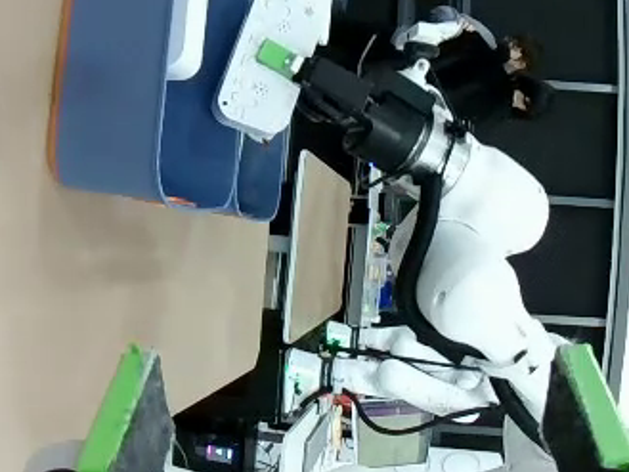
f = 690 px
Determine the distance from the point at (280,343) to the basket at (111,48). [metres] 1.679 m
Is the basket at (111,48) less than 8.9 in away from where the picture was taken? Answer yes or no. No
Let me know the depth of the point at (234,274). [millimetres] 1017 mm
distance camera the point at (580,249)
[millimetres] 4175 mm
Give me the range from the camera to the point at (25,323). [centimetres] 48.0 cm
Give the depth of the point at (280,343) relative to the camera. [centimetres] 208.5 cm
